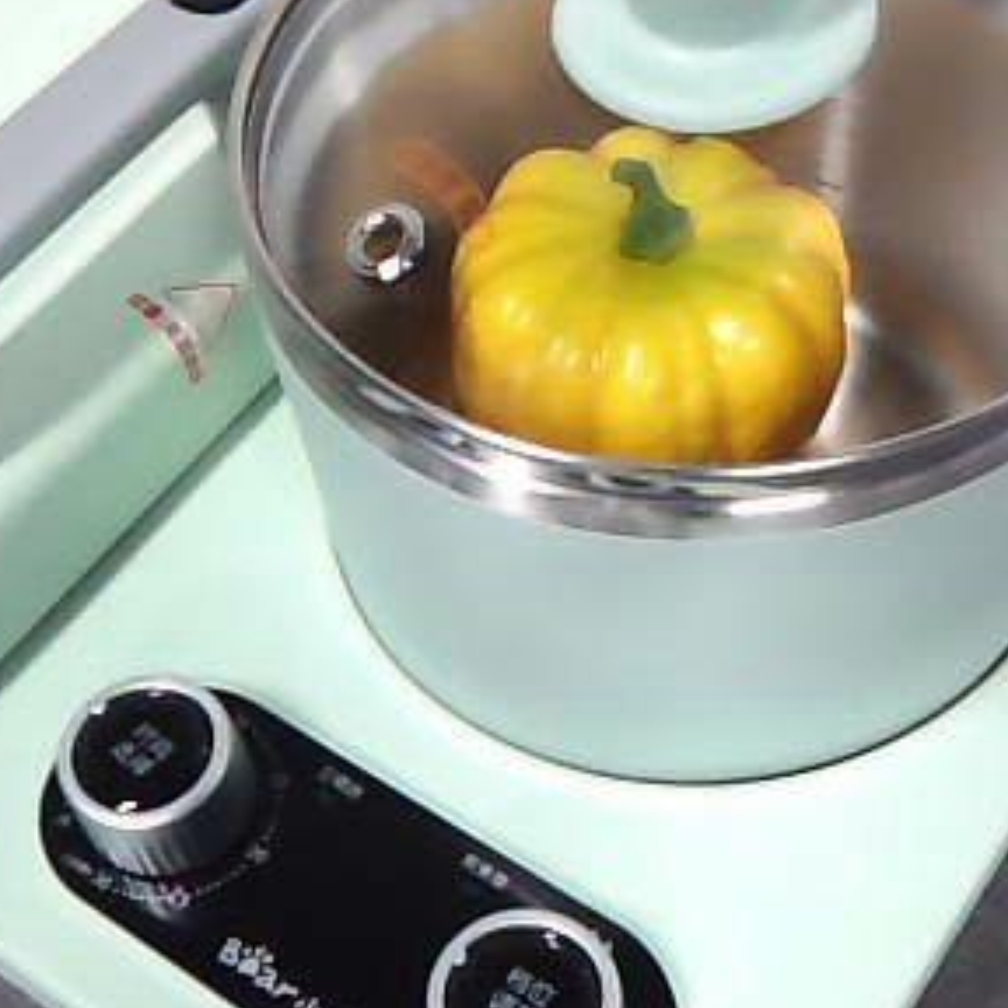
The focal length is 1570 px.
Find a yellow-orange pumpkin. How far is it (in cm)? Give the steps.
Position in the image: (652, 299)
Opposite edges: (449, 275), (843, 314)
Size in pixels = sqrt((843 - 449)**2 + (314 - 275)**2) = 396 px
Actual size ~ 7.5 cm
Depth = focal length * actual size / size in pixels = 1570 * 7.5 / 396 = 29.7 cm
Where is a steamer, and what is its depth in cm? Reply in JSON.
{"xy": [733, 617], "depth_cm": 25.0}
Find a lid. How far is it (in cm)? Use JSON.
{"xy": [715, 8], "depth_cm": 23.4}
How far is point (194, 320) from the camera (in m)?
0.328
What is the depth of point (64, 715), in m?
0.317
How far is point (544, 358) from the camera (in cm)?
29.2
